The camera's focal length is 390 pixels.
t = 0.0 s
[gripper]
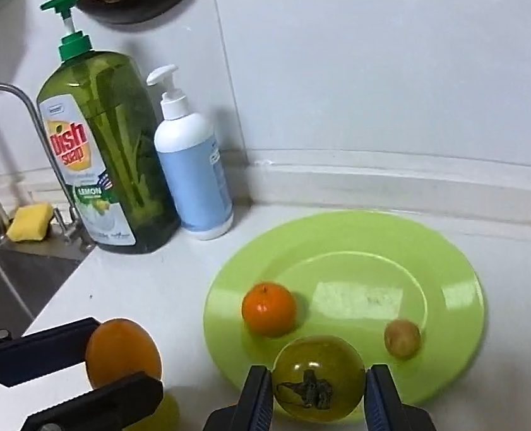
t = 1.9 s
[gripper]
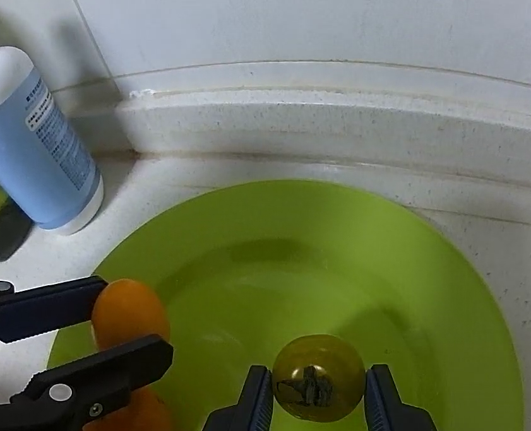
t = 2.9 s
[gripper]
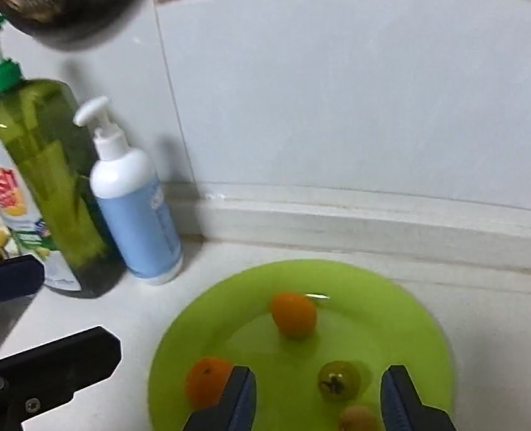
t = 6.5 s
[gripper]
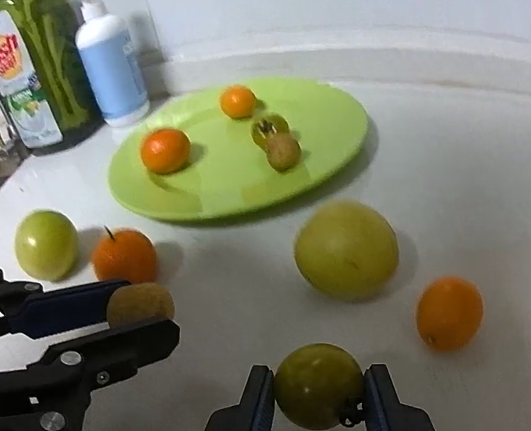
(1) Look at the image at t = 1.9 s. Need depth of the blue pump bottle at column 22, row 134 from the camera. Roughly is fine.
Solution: Around 184 mm
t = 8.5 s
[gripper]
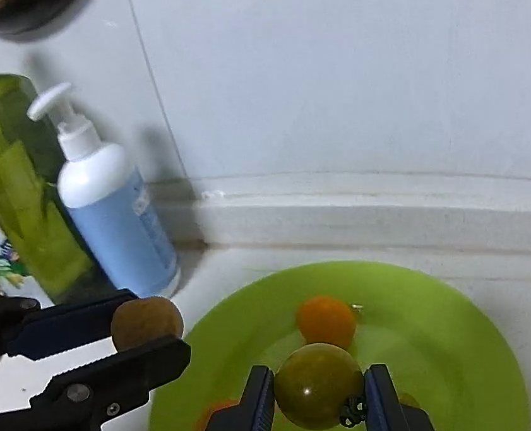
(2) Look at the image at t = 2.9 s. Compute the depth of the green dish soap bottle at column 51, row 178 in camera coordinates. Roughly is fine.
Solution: Around 302 mm
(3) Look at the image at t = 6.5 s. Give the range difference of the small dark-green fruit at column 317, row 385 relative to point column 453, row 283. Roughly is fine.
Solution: Around -54 mm
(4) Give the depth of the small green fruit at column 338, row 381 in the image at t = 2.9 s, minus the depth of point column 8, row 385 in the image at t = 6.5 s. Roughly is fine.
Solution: 145 mm
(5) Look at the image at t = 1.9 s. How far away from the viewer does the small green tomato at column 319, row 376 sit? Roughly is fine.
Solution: Around 104 mm
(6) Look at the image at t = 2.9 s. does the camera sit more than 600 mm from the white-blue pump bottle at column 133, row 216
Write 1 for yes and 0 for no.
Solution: 0
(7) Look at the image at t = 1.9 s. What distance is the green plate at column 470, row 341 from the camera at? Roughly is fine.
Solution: Around 136 mm
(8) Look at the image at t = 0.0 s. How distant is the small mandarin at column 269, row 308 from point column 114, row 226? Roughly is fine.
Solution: Around 219 mm
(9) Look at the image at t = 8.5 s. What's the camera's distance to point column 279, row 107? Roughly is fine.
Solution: Around 271 mm
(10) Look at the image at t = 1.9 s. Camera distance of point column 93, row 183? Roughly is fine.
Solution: Around 244 mm
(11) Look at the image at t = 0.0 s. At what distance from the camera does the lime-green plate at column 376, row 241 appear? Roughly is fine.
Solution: Around 346 mm
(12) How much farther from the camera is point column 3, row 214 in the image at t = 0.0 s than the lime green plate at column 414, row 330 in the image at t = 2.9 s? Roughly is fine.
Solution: 335 mm
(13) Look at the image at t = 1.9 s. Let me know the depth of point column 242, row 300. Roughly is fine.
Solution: Around 184 mm
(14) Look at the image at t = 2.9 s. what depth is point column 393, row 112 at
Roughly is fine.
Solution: Around 294 mm
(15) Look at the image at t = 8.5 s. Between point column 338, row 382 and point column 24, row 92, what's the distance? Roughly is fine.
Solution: Around 285 mm
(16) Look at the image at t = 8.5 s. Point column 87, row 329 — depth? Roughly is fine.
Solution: Around 138 mm
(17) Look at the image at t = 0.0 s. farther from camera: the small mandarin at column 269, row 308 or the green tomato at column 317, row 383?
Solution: The small mandarin
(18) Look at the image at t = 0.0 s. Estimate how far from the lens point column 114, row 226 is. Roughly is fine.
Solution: Around 403 mm
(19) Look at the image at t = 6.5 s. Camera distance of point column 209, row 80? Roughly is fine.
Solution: Around 457 mm
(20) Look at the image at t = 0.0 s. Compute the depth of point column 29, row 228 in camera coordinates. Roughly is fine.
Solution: Around 548 mm
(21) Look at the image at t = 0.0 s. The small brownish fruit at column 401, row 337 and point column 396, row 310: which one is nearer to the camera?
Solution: The small brownish fruit at column 401, row 337
